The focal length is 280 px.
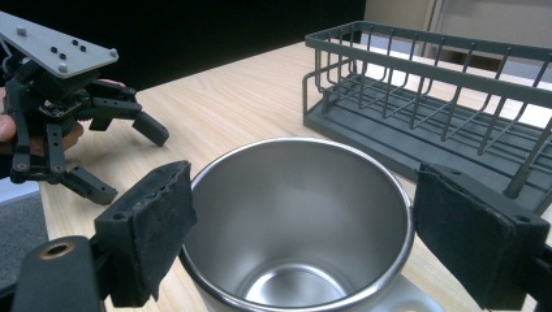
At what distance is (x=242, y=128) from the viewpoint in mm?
353

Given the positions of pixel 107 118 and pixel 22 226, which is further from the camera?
pixel 22 226

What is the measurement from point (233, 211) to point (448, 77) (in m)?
0.178

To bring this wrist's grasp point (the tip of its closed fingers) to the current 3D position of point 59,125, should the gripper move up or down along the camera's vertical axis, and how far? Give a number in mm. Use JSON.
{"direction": "up", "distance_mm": 36}

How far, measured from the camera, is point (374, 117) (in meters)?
0.312

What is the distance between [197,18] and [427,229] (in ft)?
3.160

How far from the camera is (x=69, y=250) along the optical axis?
5.6 centimetres

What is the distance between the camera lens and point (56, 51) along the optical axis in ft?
0.730

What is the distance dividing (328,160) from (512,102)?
0.373 metres

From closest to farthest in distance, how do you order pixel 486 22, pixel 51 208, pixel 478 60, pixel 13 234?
pixel 51 208 → pixel 13 234 → pixel 486 22 → pixel 478 60

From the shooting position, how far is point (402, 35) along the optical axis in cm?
31.1

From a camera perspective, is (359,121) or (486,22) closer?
(359,121)

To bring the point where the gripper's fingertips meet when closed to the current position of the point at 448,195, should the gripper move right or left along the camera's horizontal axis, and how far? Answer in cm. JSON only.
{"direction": "right", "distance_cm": 4.0}

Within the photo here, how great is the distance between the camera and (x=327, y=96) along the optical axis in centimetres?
32.8

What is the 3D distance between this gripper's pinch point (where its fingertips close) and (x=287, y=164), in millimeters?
40

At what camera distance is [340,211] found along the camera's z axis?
151 mm

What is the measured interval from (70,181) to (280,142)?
0.649 feet

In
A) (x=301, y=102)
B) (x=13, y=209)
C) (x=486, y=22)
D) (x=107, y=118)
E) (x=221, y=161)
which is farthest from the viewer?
(x=486, y=22)

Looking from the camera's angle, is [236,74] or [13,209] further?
[13,209]

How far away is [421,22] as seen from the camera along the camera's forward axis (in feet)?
4.996

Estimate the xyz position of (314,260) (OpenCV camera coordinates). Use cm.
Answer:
(2.3, 6.1, 16.5)

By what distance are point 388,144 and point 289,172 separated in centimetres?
16.8

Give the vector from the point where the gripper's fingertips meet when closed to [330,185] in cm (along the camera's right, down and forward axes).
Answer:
(2.0, 0.7, 3.8)

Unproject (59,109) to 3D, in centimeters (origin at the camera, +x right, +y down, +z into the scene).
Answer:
(-19.1, -4.2, 24.8)

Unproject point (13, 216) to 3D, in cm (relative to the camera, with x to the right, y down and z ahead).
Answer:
(-103.7, 23.7, 111.5)

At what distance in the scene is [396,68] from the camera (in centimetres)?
23.3

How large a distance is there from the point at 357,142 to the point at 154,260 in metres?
0.259
